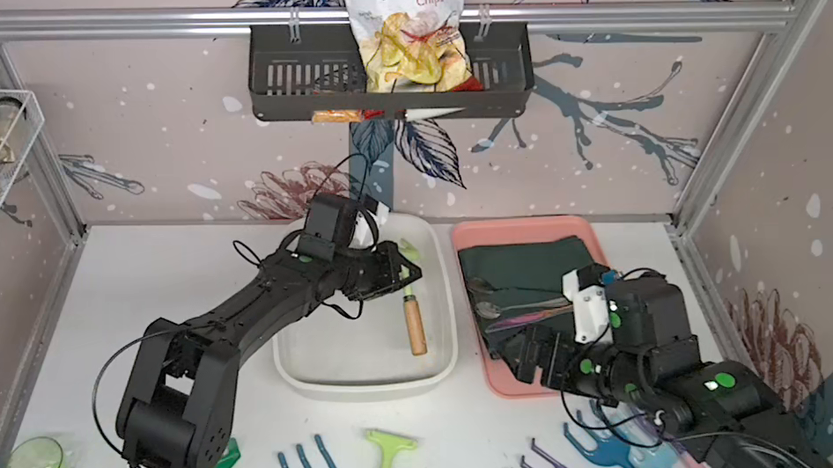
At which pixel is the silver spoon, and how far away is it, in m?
(487, 310), 1.069 m
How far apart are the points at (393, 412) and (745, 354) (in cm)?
62.9
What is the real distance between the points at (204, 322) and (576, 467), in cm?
59.6
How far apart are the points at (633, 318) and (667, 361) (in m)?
0.05
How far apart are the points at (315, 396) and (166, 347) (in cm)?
43.0
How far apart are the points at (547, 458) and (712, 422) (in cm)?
43.2
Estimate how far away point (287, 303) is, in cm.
70.7
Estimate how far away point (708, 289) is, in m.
1.19
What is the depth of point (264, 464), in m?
0.92
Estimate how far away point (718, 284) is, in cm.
117.9
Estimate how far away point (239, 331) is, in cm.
62.6
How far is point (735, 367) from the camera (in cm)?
55.9
